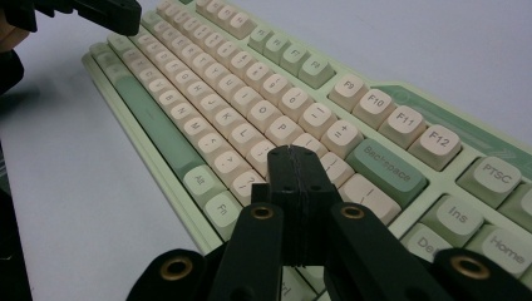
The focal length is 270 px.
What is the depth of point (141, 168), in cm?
20.0
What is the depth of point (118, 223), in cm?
17.7
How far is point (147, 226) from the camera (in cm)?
17.3
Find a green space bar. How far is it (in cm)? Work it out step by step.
Position in the image: (182, 157)
Edges: (146, 132), (167, 117)
Size in pixels = √((167 - 146)² + (132 - 117)²) = 26 px
Real size ≈ 1.7 cm
Distance from the camera = focal length · real size / size in pixels = 270 · 1.7 / 26 = 17.7 cm
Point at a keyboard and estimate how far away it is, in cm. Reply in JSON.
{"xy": [220, 90], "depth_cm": 19.2}
